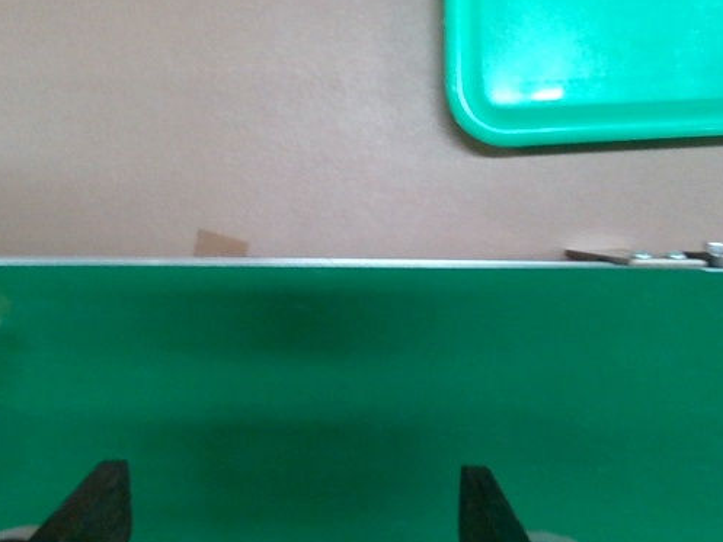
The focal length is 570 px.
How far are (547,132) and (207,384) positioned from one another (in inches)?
7.87

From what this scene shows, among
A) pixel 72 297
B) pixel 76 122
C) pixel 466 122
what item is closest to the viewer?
pixel 72 297

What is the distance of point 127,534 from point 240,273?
0.378 ft

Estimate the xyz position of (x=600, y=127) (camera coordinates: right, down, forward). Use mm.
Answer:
(116, -70, 279)

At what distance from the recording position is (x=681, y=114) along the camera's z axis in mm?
284

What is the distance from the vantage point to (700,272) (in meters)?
0.24

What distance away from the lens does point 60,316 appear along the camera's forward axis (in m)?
0.24

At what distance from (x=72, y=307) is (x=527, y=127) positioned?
0.23 metres

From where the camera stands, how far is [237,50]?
0.30 m

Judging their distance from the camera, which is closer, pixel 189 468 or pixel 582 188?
pixel 189 468

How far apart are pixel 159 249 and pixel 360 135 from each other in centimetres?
12.7

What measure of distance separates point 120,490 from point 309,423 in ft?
0.37

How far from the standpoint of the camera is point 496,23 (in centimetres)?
29.4

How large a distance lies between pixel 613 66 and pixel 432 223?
12.2 centimetres

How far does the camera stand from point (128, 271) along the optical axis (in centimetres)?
23.7

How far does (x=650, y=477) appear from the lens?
24.8 centimetres

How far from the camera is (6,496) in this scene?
9.80 inches

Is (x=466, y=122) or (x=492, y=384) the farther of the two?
(x=466, y=122)

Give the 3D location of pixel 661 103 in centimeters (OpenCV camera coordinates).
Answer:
(15.3, -8.6, 29.4)

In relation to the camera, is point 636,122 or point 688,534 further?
point 636,122

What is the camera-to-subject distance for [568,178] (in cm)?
30.3

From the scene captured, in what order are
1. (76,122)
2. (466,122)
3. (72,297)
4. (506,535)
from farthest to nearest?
(76,122) → (466,122) → (72,297) → (506,535)

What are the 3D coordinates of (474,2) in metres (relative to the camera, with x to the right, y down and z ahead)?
(0.058, -0.137, 0.289)
